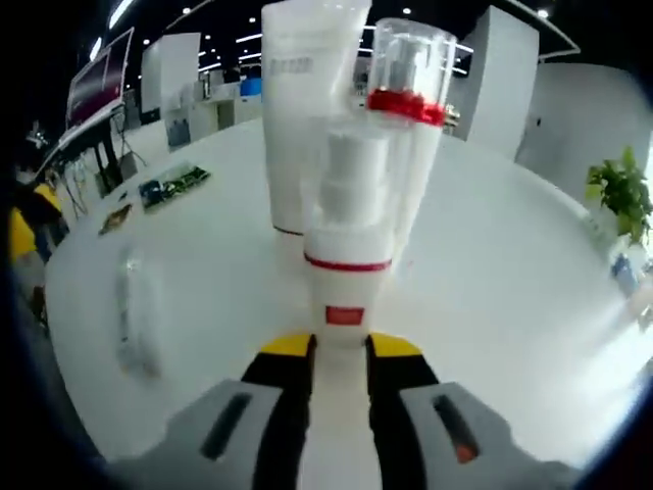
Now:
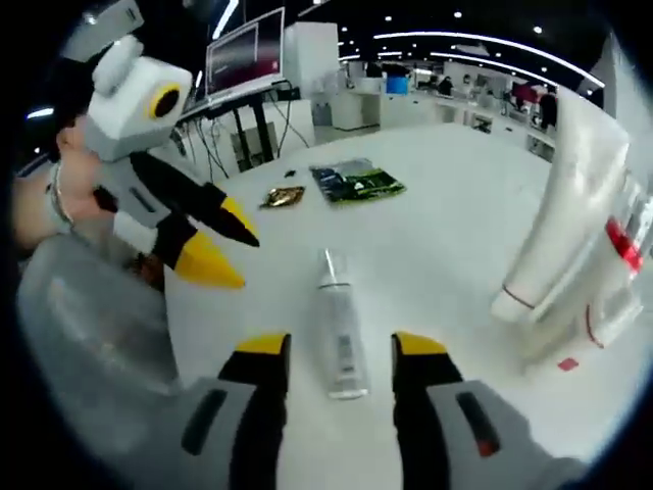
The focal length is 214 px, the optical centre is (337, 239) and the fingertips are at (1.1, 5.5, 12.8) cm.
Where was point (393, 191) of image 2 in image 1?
[199, 181]
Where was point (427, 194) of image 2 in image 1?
[231, 173]
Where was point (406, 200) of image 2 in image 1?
[211, 185]
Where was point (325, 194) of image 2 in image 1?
[144, 204]
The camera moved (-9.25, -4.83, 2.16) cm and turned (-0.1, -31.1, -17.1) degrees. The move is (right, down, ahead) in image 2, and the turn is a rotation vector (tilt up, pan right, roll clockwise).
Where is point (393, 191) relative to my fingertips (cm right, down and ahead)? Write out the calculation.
Match in image 1: (199, 181)
Lens distortion: too large to triangulate
Estimated depth: about 30.8 cm
Right of the camera: about 8.4 cm
Down from the camera: about -7.2 cm
From the fingertips = (right, down, depth) - fingertips = (8.4, -7.2, 30.8) - (1.1, 5.5, 12.8) = (7.3, -12.7, 18.0) cm
Between the fingers? no
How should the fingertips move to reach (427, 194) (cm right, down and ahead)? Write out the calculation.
Match in image 1: (231, 173)
Lens distortion: too large to triangulate
Estimated depth: about 30.2 cm
Right of the camera: about 13.7 cm
Down from the camera: about -6.9 cm
From the fingertips = (right, down, depth) - fingertips = (13.7, -6.9, 30.2) - (1.1, 5.5, 12.8) = (12.6, -12.4, 17.4) cm
Between the fingers? no
